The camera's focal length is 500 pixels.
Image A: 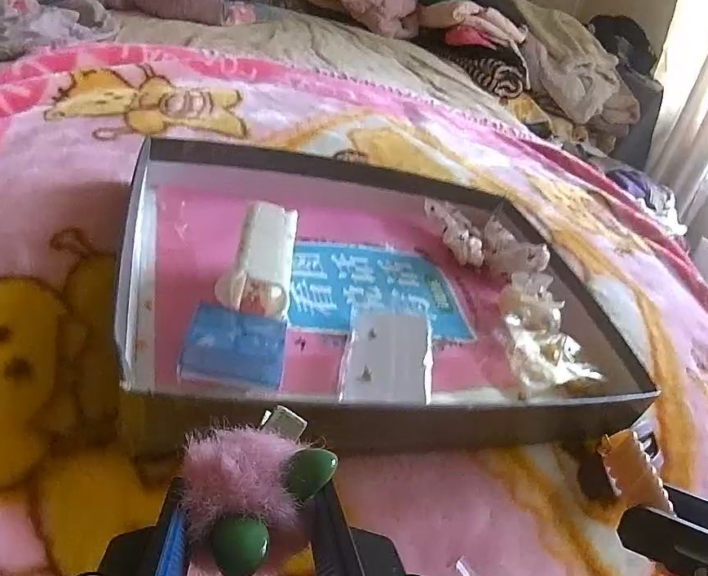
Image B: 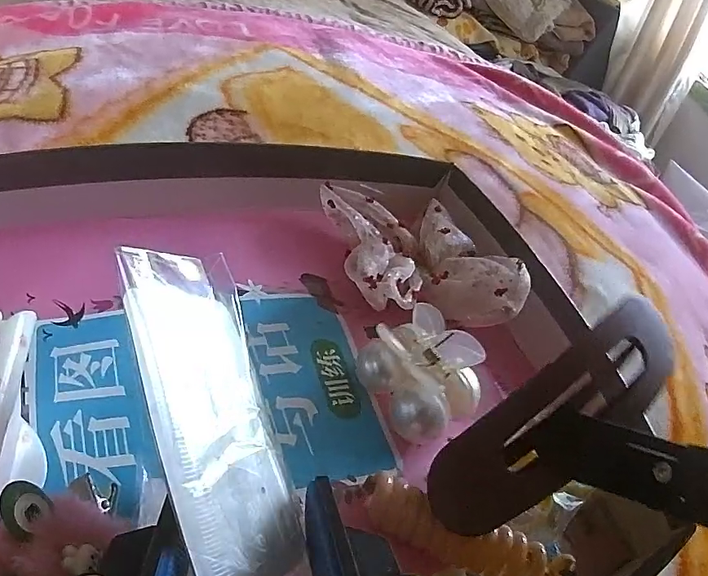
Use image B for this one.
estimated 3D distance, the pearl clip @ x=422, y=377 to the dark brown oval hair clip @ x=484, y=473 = 41 mm.
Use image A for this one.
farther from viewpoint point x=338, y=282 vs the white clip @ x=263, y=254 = Point x=338, y=282.
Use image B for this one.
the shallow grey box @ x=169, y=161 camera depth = 213 mm.
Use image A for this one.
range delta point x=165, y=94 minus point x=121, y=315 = 317 mm.
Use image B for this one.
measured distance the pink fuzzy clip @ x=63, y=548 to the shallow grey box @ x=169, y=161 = 174 mm.
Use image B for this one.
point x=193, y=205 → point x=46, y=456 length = 136 mm.
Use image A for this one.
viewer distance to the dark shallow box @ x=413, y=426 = 200 mm.
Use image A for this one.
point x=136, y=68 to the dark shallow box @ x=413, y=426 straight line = 535 mm.
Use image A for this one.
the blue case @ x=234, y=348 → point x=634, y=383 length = 254 mm.
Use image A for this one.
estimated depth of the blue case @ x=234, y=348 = 198 mm.
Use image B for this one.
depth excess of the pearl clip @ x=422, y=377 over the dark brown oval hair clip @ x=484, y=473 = 29 mm.
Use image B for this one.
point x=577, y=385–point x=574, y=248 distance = 241 mm.
